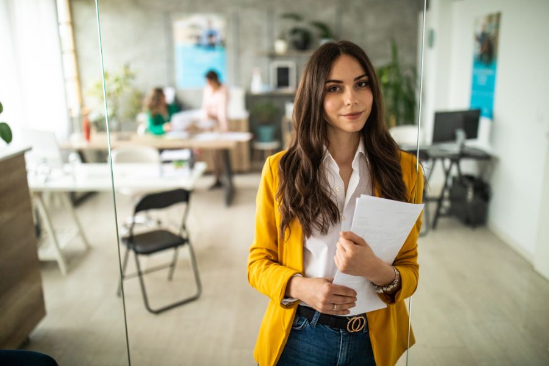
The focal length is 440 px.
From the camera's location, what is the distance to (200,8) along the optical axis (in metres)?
5.61

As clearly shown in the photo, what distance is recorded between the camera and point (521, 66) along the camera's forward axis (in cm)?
216

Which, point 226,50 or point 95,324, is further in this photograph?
point 226,50

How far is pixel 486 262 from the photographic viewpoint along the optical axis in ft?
6.91

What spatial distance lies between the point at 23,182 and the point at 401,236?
2039mm

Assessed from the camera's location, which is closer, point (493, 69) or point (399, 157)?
point (399, 157)

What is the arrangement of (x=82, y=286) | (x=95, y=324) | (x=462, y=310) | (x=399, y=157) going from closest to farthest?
(x=399, y=157) → (x=462, y=310) → (x=95, y=324) → (x=82, y=286)

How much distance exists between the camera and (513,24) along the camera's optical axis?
213 cm

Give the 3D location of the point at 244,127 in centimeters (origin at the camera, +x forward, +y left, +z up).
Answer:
(620, 43, 78)

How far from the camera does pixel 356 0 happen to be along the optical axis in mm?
2908

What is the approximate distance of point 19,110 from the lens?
2070 millimetres

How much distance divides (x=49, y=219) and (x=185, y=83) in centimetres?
392

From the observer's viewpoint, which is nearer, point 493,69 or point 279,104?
point 493,69

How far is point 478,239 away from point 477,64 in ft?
6.54

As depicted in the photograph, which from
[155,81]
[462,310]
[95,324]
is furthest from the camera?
[155,81]

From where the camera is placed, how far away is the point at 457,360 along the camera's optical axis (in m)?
1.67

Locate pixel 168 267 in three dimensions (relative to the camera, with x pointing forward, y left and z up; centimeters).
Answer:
(339, 82, -65)

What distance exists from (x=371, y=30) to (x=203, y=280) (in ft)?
6.67

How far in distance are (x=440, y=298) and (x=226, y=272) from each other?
1705 millimetres

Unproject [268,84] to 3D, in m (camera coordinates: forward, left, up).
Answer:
(6.58, 0.10, 1.47)

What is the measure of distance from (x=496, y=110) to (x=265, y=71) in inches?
150

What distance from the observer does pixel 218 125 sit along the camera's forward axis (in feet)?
19.3

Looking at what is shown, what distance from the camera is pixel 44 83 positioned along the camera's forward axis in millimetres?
2057
